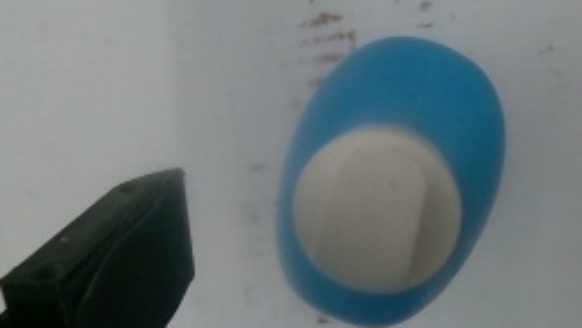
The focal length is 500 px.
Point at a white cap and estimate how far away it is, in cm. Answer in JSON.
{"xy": [376, 193], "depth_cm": 8.4}
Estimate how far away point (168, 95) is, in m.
0.301
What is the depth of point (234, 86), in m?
0.293
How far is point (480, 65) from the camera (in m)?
0.268
